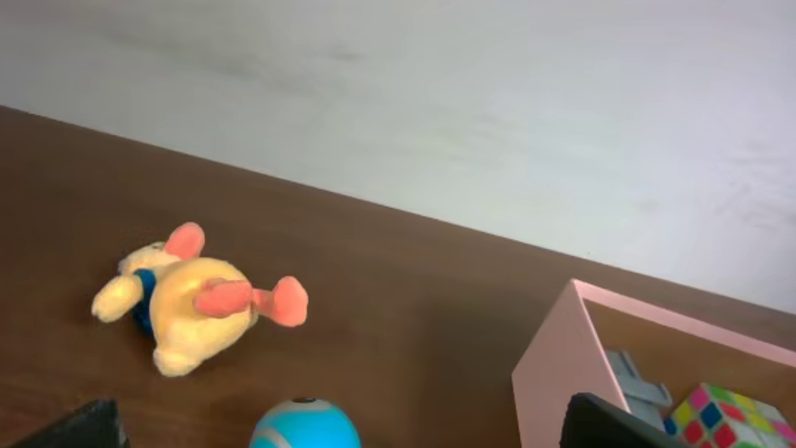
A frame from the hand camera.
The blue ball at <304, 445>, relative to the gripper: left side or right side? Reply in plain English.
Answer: I'd say left.
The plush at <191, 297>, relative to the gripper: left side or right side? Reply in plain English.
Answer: I'd say left.
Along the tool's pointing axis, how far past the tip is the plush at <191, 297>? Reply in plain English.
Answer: Estimated 16.7cm.
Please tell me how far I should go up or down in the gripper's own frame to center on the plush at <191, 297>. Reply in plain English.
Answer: Move the gripper 7.2cm down.
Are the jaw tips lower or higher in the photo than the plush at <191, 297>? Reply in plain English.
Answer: The jaw tips are lower in the photo.
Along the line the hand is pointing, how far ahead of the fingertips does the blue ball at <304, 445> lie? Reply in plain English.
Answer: I'd say 8.4cm.
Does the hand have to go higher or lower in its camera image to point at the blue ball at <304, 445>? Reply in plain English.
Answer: Nudge it down.
